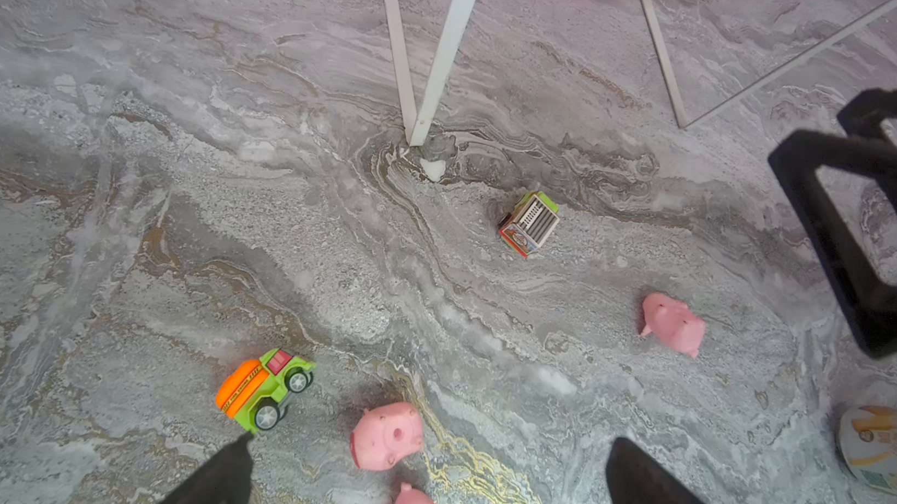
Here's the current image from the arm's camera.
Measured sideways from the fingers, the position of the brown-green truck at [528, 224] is 7.0 centimetres to the right.
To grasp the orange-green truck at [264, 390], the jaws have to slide left.
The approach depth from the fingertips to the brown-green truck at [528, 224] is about 17.8 centimetres.
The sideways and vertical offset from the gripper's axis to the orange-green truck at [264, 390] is 9.3 centimetres to the left and 7.2 centimetres down.
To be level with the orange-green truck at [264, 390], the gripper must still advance 8.9 centimetres.
